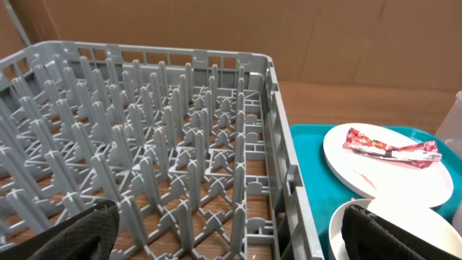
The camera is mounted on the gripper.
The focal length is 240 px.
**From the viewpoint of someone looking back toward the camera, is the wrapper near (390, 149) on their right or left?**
left

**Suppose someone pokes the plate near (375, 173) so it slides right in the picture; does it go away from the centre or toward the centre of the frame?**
away from the centre

